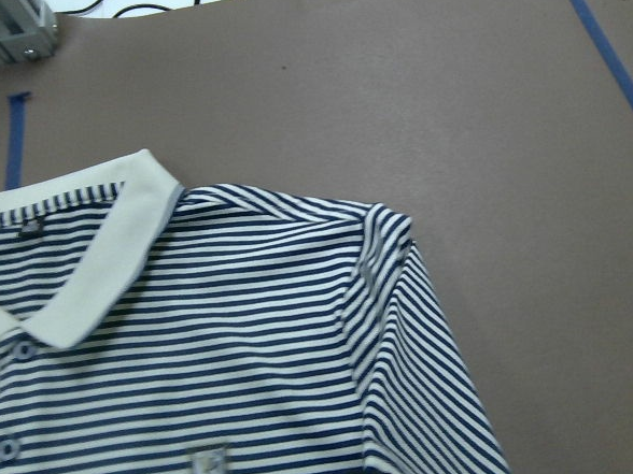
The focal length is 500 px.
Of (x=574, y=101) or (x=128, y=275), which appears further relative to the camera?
(x=574, y=101)

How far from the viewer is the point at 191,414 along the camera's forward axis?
25.3 cm

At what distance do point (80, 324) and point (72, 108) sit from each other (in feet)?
0.535

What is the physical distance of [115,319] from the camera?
0.902ft

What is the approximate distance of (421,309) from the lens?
9.64 inches

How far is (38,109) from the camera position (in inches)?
13.60

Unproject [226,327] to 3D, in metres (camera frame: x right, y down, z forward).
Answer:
(-0.048, 0.049, 0.269)

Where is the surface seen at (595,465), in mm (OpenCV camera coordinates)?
(131, 108, 232)

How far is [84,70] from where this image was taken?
1.167 ft

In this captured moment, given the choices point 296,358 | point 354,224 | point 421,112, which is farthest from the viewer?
point 421,112

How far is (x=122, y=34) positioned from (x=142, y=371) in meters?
0.248

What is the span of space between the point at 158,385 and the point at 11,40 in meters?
0.256

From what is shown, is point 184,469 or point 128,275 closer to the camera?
point 184,469

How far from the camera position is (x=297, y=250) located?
28.2cm

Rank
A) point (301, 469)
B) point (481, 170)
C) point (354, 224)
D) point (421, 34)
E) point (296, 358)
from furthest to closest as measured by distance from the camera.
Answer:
point (421, 34) → point (481, 170) → point (354, 224) → point (296, 358) → point (301, 469)

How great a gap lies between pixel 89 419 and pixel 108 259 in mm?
85

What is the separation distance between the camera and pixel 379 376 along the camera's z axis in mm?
226

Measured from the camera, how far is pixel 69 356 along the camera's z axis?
0.882ft

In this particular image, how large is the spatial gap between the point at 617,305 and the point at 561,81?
152mm

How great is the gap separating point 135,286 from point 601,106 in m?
0.306

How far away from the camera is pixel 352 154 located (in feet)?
1.028

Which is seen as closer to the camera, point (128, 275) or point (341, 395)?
point (341, 395)

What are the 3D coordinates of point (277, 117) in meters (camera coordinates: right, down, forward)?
(-0.026, -0.079, 0.329)
